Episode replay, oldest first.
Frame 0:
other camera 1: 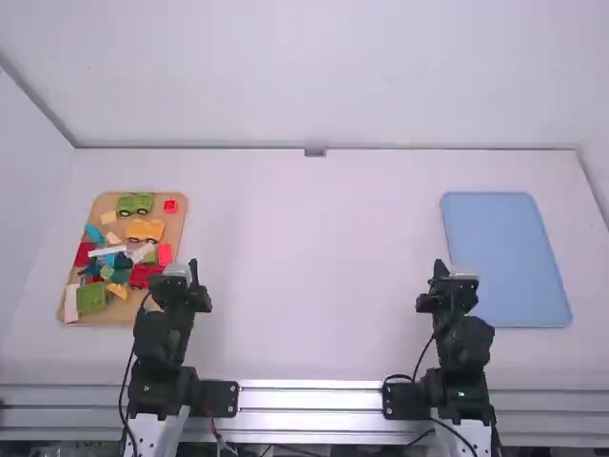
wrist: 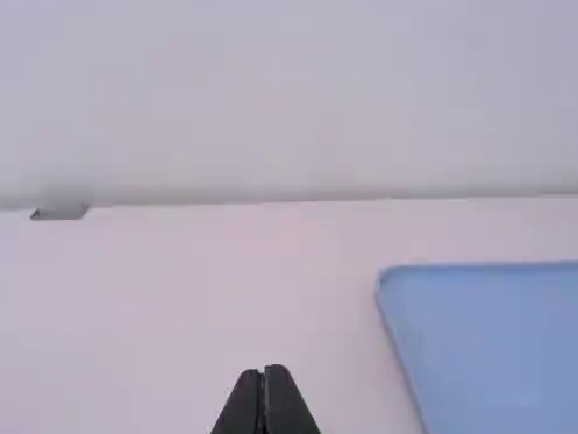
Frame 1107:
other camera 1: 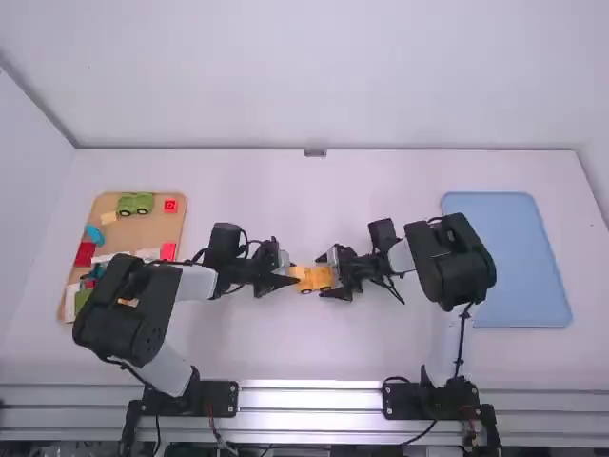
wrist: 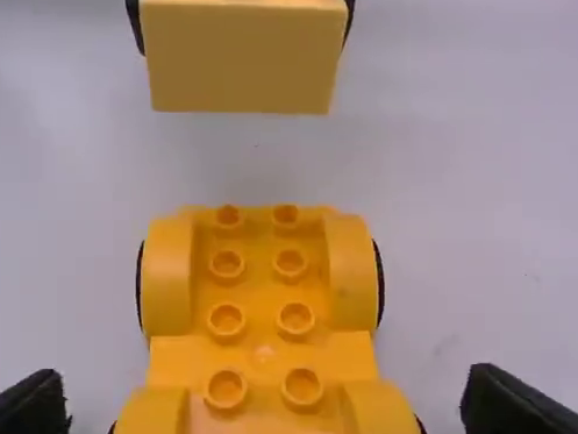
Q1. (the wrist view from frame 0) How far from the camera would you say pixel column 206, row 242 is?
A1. roughly 496 millimeters

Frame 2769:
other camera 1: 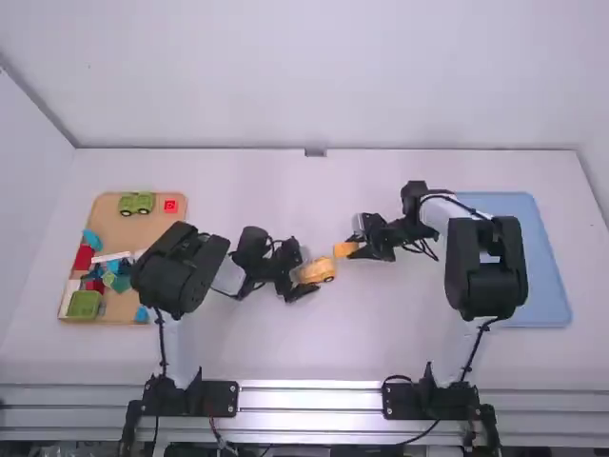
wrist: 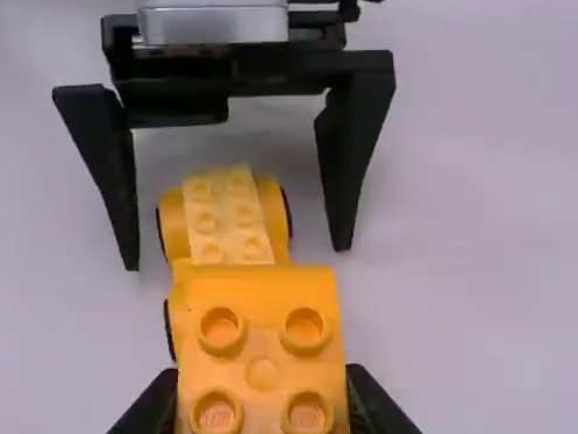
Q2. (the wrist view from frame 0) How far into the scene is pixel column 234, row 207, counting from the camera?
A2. roughly 569 millimeters

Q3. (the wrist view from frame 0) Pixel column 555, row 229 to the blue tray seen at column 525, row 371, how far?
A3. roughly 242 millimeters

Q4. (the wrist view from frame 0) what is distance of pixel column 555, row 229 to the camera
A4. roughly 528 millimeters

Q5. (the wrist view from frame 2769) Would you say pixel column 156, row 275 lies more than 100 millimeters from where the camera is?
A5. yes

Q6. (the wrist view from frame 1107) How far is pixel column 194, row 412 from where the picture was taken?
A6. roughly 92 millimeters

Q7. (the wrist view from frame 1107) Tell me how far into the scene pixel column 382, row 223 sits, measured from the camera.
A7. roughly 162 millimeters

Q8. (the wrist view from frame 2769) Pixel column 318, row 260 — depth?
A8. roughly 223 millimeters

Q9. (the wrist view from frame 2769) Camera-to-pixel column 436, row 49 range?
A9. roughly 320 millimeters

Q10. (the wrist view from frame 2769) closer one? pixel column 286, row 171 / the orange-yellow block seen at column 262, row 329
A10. the orange-yellow block seen at column 262, row 329

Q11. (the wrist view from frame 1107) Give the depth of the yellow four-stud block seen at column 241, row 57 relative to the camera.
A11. roughly 75 millimeters

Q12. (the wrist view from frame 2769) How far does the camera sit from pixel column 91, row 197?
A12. roughly 238 millimeters

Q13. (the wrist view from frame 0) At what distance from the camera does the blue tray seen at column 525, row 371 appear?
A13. roughly 346 millimeters

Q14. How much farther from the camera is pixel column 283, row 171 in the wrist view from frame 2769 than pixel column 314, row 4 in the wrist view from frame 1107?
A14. 181 millimeters

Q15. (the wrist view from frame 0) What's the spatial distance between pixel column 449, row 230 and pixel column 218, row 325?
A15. roughly 288 millimeters

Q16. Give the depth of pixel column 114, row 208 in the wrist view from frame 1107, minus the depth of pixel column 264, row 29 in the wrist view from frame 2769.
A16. 30 millimeters

